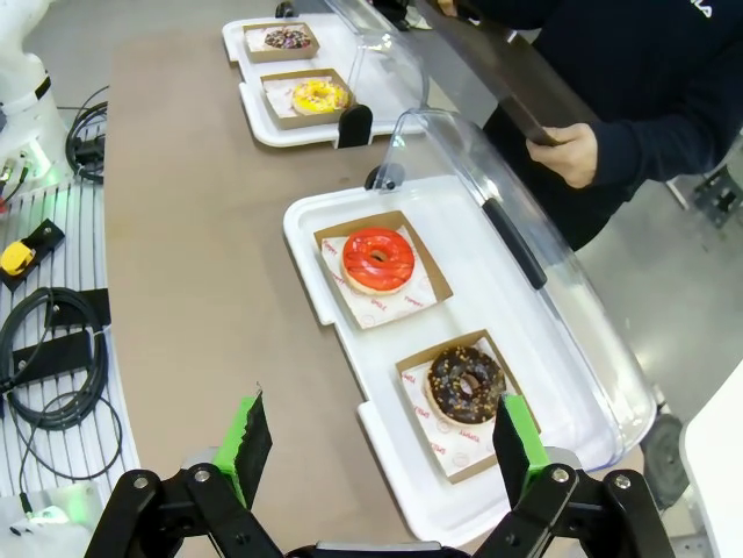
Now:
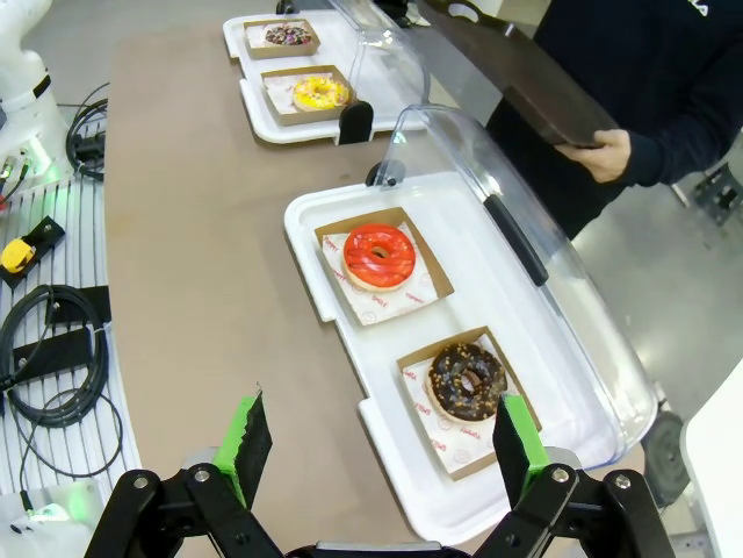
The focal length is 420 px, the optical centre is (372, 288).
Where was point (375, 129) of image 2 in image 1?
[374, 133]
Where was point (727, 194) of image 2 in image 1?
[726, 197]
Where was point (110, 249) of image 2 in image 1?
[110, 252]
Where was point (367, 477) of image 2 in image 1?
[366, 480]
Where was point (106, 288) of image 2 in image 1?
[105, 291]
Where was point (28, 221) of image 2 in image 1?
[28, 224]
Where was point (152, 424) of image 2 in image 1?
[152, 427]
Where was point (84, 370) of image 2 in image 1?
[83, 372]
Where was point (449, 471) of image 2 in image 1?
[448, 474]
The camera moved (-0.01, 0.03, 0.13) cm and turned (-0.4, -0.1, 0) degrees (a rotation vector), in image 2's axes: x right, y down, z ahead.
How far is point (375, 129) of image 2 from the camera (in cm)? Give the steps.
Match in image 1: (374, 133)
Lens distortion: too large to triangulate
Estimated depth ≈ 64.6 cm
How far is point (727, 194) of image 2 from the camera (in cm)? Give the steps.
Match in image 1: (726, 197)
Lens distortion: too large to triangulate
Estimated depth ≈ 252.0 cm
